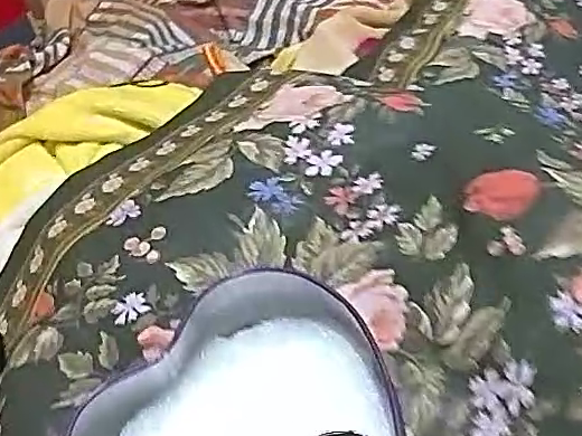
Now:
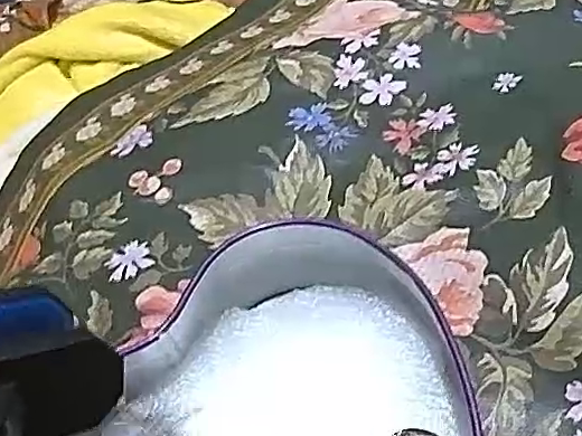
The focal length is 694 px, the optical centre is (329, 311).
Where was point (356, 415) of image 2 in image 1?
[310, 413]
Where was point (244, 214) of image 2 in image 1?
[218, 267]
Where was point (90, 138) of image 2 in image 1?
[86, 211]
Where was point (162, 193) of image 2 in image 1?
[152, 255]
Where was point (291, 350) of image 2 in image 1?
[260, 363]
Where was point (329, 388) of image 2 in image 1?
[289, 388]
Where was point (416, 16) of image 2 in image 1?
[350, 99]
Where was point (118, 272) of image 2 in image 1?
[121, 317]
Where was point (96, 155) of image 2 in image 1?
[94, 226]
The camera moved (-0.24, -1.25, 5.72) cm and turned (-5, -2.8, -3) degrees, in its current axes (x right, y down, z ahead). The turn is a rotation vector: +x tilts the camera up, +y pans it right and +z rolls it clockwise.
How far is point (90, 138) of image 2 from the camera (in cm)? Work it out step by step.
In image 1: (86, 211)
Lens distortion: too large to triangulate
Estimated depth ~ 25.0 cm
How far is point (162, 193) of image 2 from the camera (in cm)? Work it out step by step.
In image 1: (152, 255)
Lens distortion: small
Corrected for the turn = (152, 255) rotated by (5, 2.8, 3) degrees = (191, 186)
Disparity in x = 191 - 162 = 29 px
Pixels from centre = 191 - 329 = -138 px
Depth = (focal length * move right - pixels from centre * move ahead) / disparity = (694 * (-0.24) - (-138) * 5.72) / 29 = (-166.56 - (-789.36)) / 29 = 622.8 / 29 = 21.5 cm
